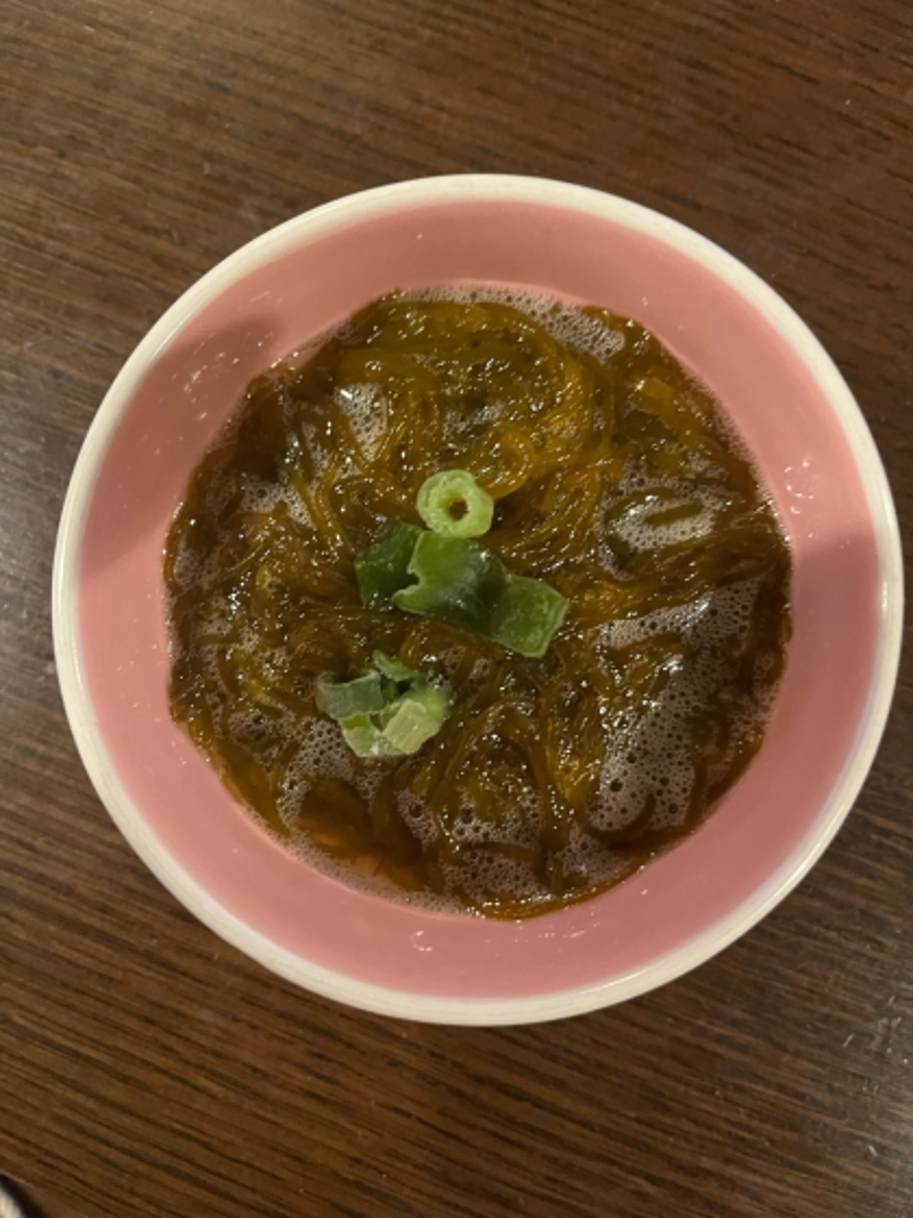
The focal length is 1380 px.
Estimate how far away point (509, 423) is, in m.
0.193
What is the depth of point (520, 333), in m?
0.192
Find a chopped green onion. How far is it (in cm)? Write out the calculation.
Pixel: (481, 594)
Edge pixels: (409, 562), (557, 627)
Apparent span = sqrt((557 - 409)^2 + (627 - 562)^2) = 162 px
Physical span: about 2.1 cm
Distance from the camera = focal length * physical span / apparent span = 1380 * 2.1 / 162 = 17.9 cm
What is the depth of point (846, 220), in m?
0.201
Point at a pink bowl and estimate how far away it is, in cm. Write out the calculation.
Pixel: (798, 483)
Edge pixels: (61, 647), (896, 549)
Apparent span = sqrt((896 - 61)^2 + (647 - 549)^2) = 841 px
Physical span: about 10.8 cm
Distance from the camera = focal length * physical span / apparent span = 1380 * 10.8 / 841 = 17.7 cm
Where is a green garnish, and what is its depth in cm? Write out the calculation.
Pixel: (385, 707)
Edge pixels: (318, 701), (448, 712)
Apparent span = sqrt((448 - 318)^2 + (712 - 701)^2) = 130 px
Physical span: about 1.7 cm
Distance from the camera = focal length * physical span / apparent span = 1380 * 1.7 / 130 = 18.0 cm
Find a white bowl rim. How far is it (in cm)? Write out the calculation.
Pixel: (451, 1003)
Edge pixels: (398, 1016), (561, 188)
Apparent span = sqrt((561 - 398)^2 + (1016 - 188)^2) = 844 px
Physical span: about 10.5 cm
Distance from the camera = focal length * physical span / apparent span = 1380 * 10.5 / 844 = 17.2 cm
